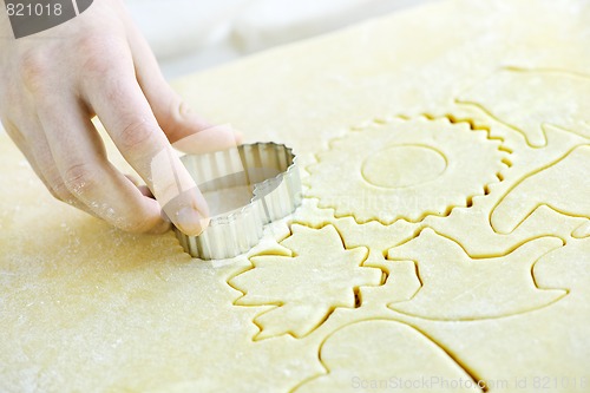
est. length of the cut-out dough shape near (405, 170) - 3.6 inches
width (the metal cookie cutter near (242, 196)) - 2.5 inches
